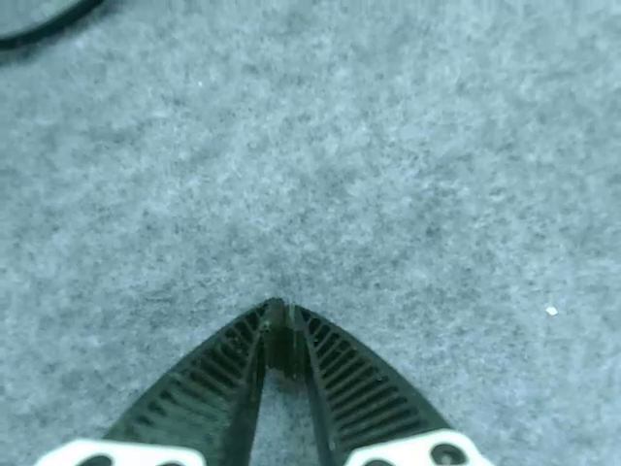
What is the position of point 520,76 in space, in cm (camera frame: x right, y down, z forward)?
(5.4, -4.2, 11.9)

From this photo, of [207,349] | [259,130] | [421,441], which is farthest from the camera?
[259,130]

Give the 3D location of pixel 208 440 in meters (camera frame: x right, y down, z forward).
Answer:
(-0.020, 0.037, 0.078)

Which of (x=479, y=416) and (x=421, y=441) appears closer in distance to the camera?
(x=421, y=441)

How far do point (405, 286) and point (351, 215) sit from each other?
0.025m

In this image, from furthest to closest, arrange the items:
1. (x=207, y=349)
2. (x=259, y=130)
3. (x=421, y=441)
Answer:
(x=259, y=130)
(x=207, y=349)
(x=421, y=441)

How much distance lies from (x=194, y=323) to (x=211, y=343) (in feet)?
0.082

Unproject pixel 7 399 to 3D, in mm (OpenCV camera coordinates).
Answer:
(-89, 47, 124)

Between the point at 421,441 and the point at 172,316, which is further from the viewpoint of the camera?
the point at 172,316

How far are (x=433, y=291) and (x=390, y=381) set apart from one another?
0.036 metres

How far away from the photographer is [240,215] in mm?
122

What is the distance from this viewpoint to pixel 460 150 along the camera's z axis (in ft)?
0.387

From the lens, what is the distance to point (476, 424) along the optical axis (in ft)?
0.396

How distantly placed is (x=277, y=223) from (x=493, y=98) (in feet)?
0.222

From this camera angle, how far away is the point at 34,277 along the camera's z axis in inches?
4.87

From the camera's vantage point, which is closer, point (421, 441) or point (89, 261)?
point (421, 441)

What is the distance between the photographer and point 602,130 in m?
0.119

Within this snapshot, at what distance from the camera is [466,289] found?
12.0 cm

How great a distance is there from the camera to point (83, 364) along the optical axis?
0.123 meters

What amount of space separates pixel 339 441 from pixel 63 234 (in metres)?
0.096

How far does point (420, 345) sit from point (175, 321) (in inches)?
2.71

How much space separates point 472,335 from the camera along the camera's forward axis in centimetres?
12.1

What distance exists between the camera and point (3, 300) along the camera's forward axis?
12.4cm
